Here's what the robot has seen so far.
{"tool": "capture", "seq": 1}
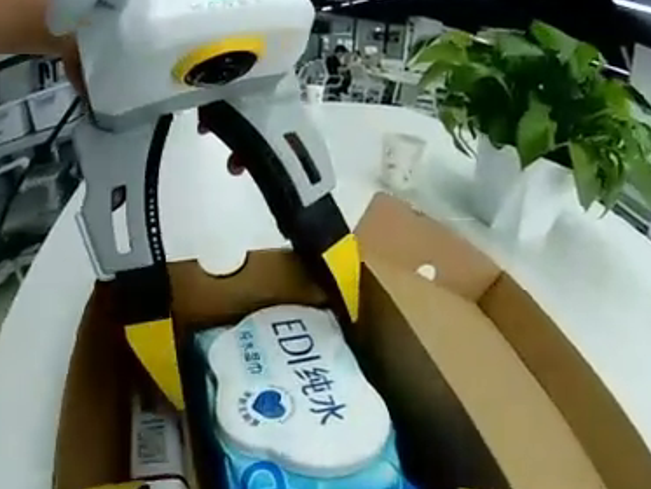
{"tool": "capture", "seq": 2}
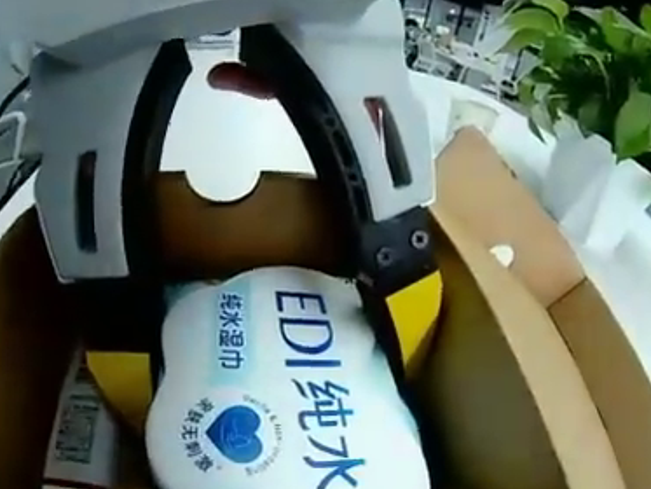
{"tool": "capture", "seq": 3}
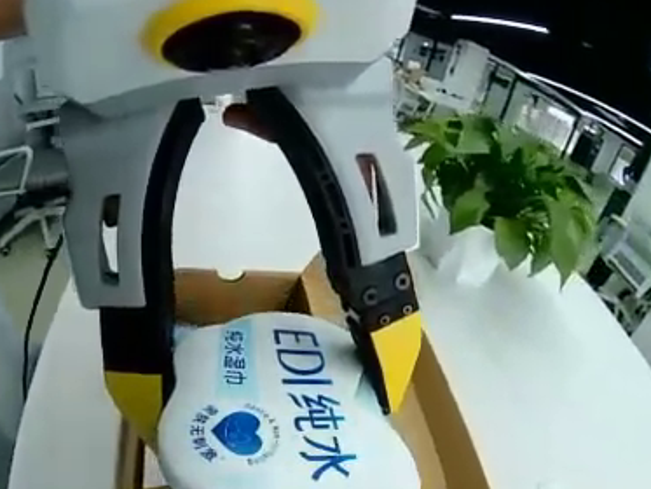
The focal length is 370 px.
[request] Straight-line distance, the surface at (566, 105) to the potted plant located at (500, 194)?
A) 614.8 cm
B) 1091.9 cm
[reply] A
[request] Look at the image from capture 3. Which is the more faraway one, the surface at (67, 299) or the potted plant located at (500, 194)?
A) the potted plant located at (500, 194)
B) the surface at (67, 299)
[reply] A
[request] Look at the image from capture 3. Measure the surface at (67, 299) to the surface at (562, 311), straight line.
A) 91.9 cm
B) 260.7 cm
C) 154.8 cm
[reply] A
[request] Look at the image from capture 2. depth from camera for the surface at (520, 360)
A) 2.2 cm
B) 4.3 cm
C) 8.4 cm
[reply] C
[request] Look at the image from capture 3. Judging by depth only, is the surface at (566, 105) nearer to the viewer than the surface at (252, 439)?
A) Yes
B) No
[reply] B
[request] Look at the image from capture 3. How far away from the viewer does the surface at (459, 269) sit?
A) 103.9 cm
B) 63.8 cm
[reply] B
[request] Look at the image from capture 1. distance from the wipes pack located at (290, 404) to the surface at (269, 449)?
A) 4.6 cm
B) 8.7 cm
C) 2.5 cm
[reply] C
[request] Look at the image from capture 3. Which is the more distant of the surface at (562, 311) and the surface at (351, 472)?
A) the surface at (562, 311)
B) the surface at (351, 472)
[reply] A
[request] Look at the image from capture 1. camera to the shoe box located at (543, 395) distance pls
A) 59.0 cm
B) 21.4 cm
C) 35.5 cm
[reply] B
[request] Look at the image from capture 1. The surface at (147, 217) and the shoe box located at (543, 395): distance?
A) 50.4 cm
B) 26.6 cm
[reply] B
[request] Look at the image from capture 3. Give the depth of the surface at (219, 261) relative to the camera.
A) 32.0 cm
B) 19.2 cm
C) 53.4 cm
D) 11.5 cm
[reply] C
